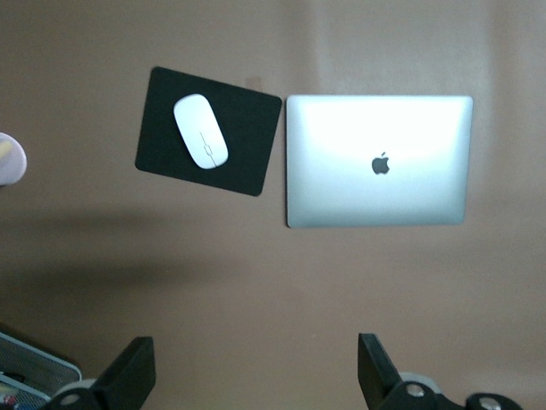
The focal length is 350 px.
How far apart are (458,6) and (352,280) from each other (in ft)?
1.540

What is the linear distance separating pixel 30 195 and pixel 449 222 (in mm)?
691

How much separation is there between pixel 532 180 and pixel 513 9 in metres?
0.276

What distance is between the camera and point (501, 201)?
0.586 metres

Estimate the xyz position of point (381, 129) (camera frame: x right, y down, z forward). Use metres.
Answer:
(0.174, -0.121, 0.555)

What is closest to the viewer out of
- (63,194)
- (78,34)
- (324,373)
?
(78,34)

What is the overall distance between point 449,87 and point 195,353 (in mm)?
621

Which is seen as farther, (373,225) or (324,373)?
(324,373)

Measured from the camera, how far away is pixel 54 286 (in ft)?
1.902

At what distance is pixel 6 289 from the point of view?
0.577 meters

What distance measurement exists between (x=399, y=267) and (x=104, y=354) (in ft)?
1.769

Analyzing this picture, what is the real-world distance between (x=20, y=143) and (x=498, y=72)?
76.6 cm

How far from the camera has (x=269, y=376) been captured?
2.034 feet

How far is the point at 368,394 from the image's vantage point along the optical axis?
128mm

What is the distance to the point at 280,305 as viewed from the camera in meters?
0.600

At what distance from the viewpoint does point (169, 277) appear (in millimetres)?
585

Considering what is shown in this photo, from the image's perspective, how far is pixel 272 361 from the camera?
2.019 feet

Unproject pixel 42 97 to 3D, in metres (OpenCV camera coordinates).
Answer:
(-0.351, -0.164, 0.533)

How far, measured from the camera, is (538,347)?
2.073 ft

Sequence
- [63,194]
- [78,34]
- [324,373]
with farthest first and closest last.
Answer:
[324,373] > [63,194] > [78,34]

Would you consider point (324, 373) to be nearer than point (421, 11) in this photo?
No

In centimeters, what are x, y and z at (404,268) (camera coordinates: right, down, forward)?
(23.0, 11.0, 59.8)

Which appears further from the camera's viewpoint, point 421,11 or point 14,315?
point 14,315
